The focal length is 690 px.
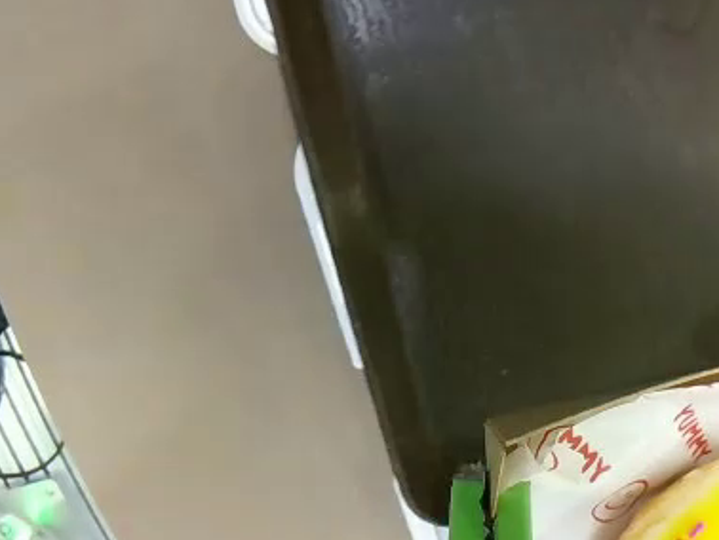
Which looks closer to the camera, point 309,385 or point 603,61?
point 603,61

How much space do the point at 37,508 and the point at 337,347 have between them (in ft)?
1.456

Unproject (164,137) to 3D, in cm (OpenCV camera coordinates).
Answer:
(-13.8, -9.4, 46.8)

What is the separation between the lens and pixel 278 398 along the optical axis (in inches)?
20.66

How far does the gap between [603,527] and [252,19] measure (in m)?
0.379

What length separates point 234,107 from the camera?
1.528 feet

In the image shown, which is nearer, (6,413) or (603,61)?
(603,61)

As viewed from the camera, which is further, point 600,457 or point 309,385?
point 309,385

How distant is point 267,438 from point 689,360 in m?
0.329

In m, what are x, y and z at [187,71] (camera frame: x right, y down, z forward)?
(-0.121, -0.138, 0.457)

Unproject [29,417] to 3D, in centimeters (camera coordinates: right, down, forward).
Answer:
(-36.1, 14.8, 67.9)

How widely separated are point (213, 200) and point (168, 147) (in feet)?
0.165

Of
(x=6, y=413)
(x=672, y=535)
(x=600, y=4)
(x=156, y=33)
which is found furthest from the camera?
(x=6, y=413)

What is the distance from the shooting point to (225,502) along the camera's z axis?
0.548 m

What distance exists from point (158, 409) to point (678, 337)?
15.13 inches

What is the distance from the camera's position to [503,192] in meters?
0.318

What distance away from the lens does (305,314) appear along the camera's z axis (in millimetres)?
508

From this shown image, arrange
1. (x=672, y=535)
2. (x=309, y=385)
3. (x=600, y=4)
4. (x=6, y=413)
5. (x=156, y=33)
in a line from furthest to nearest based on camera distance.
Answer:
(x=6, y=413), (x=309, y=385), (x=156, y=33), (x=600, y=4), (x=672, y=535)

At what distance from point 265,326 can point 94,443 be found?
180 millimetres

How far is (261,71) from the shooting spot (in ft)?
1.509

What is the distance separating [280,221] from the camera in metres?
0.488

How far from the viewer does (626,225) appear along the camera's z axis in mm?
325

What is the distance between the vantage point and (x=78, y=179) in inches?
18.62
